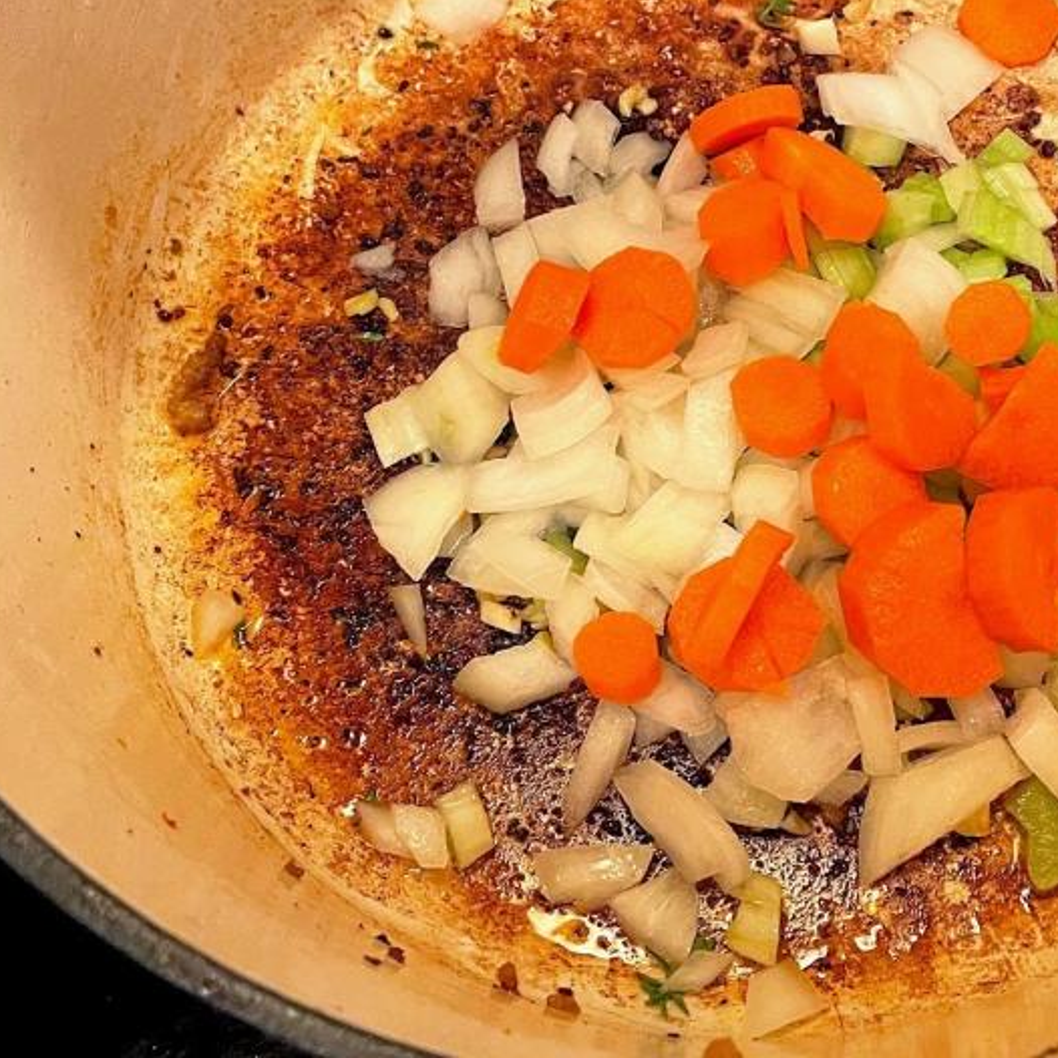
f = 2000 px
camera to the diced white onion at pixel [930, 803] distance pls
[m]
0.316 meters
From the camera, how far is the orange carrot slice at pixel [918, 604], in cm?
31.0 centimeters
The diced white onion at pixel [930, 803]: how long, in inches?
1.2 inches
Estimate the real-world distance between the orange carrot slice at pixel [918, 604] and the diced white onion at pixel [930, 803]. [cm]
3.3 centimeters
